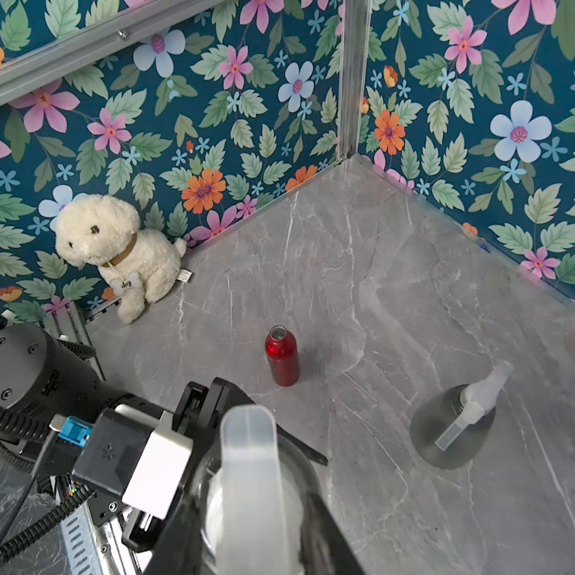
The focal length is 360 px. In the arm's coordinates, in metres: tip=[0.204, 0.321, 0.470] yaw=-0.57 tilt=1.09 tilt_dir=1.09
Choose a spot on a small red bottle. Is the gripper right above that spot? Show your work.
Small red bottle: at (282, 354)
Where the gripper would land: (242, 516)
Gap right in the image: about -0.001 m
Gap up in the image: about 0.242 m
Image right, in the arm's axes = (cos(yaw), sin(yaw)) = (cos(-0.57), sin(-0.57)) = (0.842, -0.540)
Image up, in the arm's axes = (-sin(yaw), cos(yaw)) = (0.540, 0.842)
Move = gap right * image right + gap up * image up = -0.001 * (0.842, -0.540) + 0.242 * (0.540, 0.842) = (0.130, 0.204) m
New position = tip + move = (0.204, 0.321) + (0.130, 0.204) = (0.334, 0.525) m
Distance to move = sqrt(0.130^2 + 0.204^2) = 0.242 m
Lined up (within 0.02 m)? 0.242 >= 0.02, so no
